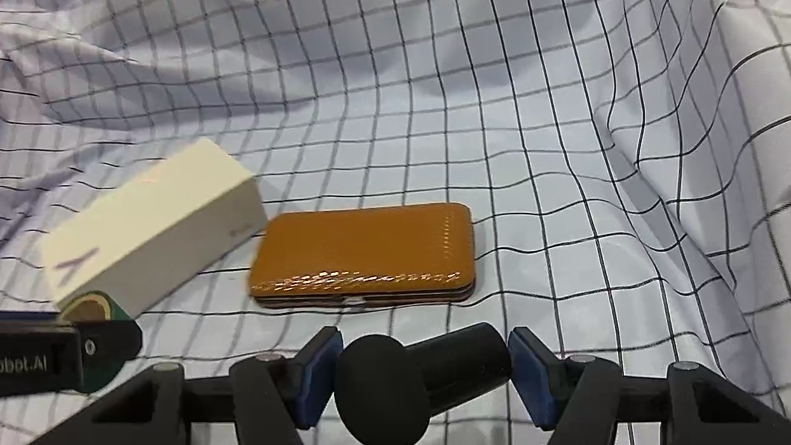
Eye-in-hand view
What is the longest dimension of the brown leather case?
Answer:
5.9 inches
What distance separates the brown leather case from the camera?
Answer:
12.1 inches
